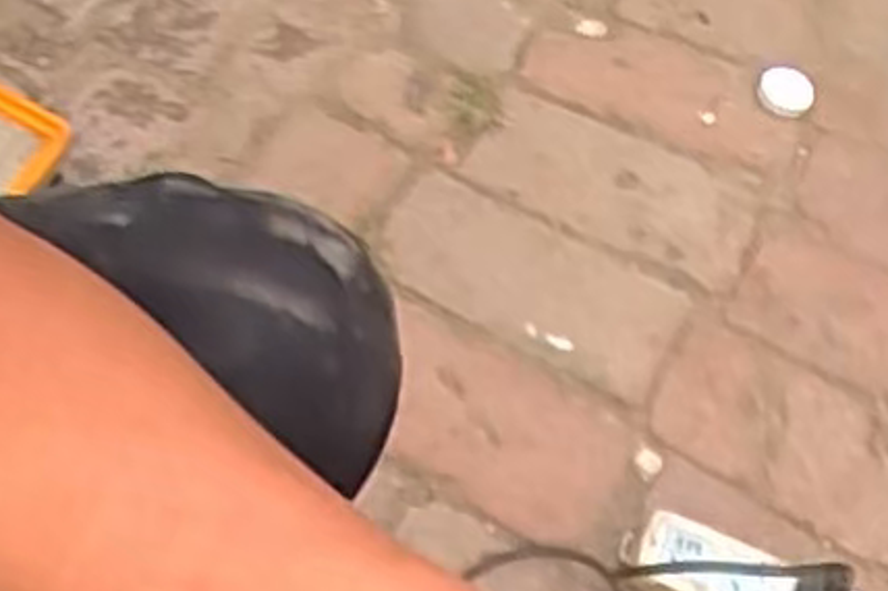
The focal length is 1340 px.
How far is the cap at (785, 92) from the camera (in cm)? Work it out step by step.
Edge pixels: (756, 92), (816, 92)
Real size ≈ 5.1 cm
Apparent size = 816 - 756 = 60 px
Distance = focal length × real size / apparent size = 1340 × 5.1 / 60 = 113.9 cm
